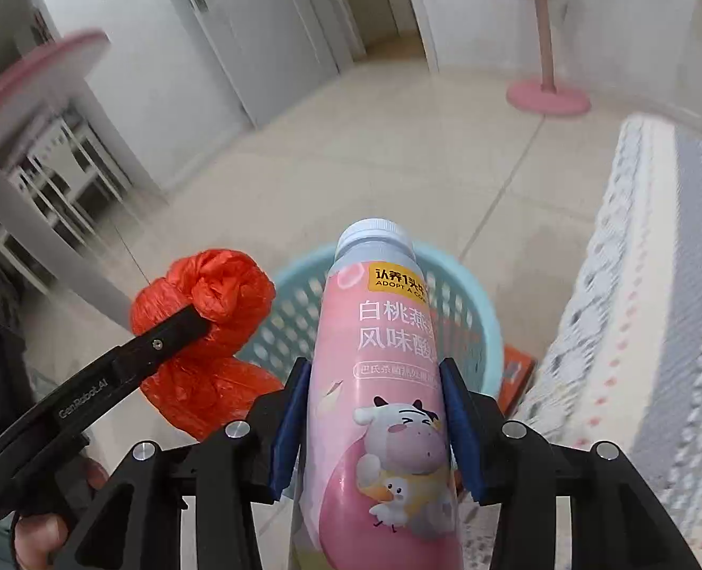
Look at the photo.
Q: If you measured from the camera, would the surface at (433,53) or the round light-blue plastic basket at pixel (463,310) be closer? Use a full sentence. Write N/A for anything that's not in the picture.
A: In the depth comparison of the surface at (433,53) and the round light-blue plastic basket at pixel (463,310), the closer one is the round light-blue plastic basket at pixel (463,310).
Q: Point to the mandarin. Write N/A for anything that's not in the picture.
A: N/A
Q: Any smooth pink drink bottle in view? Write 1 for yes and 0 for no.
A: 1
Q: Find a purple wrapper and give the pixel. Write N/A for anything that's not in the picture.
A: N/A
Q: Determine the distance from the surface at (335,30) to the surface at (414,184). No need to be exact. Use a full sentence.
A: distance from the surface at (335,30) to the surface at (414,184) is roughly 1711 mm
